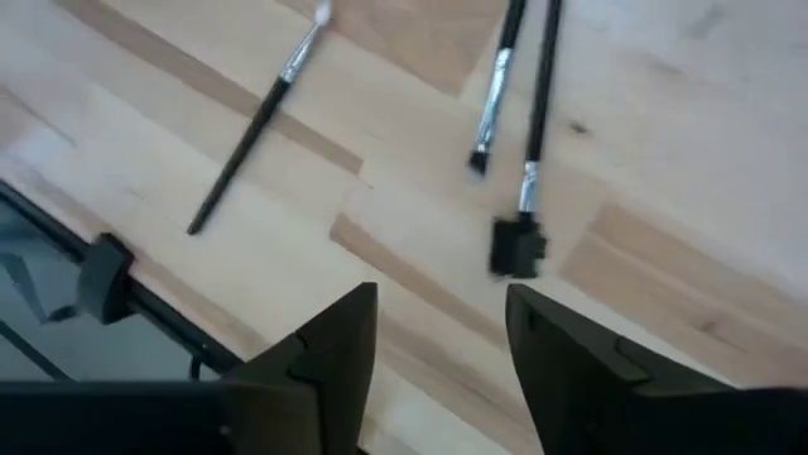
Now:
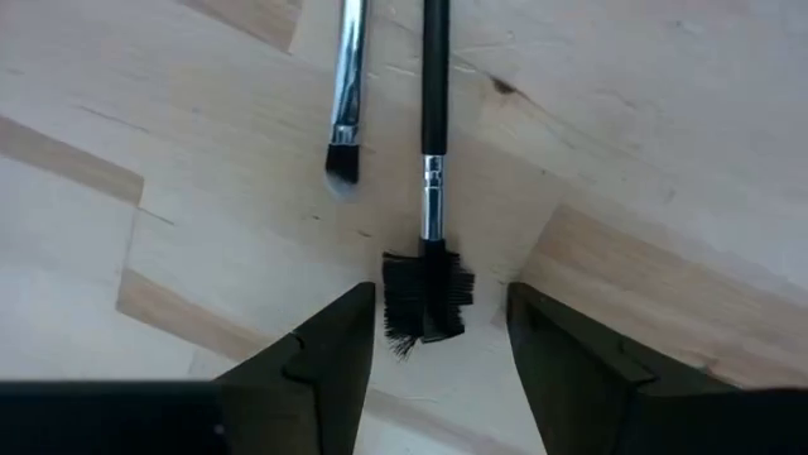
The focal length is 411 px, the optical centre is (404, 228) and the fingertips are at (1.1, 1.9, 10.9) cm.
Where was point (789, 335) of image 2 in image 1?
[764, 311]
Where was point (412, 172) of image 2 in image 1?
[518, 174]
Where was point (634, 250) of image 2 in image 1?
[654, 238]
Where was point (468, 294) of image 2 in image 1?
[541, 252]
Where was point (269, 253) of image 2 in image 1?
[427, 211]
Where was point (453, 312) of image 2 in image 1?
[532, 260]
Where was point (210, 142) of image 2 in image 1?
[408, 145]
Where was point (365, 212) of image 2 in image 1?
[487, 194]
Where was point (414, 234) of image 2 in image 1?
[514, 208]
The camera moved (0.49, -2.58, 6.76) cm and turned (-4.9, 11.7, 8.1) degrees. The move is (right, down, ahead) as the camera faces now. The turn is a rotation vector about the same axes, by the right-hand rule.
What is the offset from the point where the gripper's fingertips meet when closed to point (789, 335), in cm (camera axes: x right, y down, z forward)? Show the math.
Same point in image 1: (764, 311)
Lens distortion: small
Without the rotation = (764, 311) rotated by (4.9, -11.7, -8.1) degrees = (639, 228)
Parallax in x = 639 - 789 = -150 px
Pixels from centre = 639 - 404 = 235 px
Depth = (focal length * move right - pixels from centre * move ahead) / parallax = (411 * 0.49 - 235 * 6.76) / (-150) = (201.39 - 1588.6) / (-150) = -1387.21 / (-150) = 9.2 cm
Right of the camera = (x - centre x) * depth / focal length = (789 - 404) * 9.2 / 411 = 8.6 cm
Down from the camera = (y - centre y) * depth / focal length = (335 - 228) * 9.2 / 411 = 2.4 cm
Offset = (right, down, depth) - fingertips = (8.6, 2.4, 9.2) - (1.1, 1.9, 10.9) = (7.5, 0.5, -1.7) cm
Is that point where the fingertips would close? no
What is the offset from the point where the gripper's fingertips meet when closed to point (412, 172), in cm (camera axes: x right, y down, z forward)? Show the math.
Same point in image 1: (518, 174)
Lens distortion: small
Without the rotation = (518, 174) rotated by (4.9, -11.7, -8.1) degrees = (422, 131)
Parallax in y = 131 - 172 = -41 px
Pixels from centre = 131 - 228 = -97 px
Depth = (focal length * move down - pixels from centre * move ahead) / parallax = (411 * (-2.58) - (-97) * 6.76) / (-41) = (-1060.38 - (-655.72)) / (-41) = -404.66 / (-41) = 9.9 cm
Right of the camera = (x - centre x) * depth / focal length = (412 - 404) * 9.9 / 411 = 0.2 cm
Down from the camera = (y - centre y) * depth / focal length = (172 - 228) * 9.9 / 411 = -1.3 cm
Offset = (right, down, depth) - fingertips = (0.2, -1.3, 9.9) - (1.1, 1.9, 10.9) = (-0.9, -3.2, -1.0) cm
Is that point where the fingertips would close? no
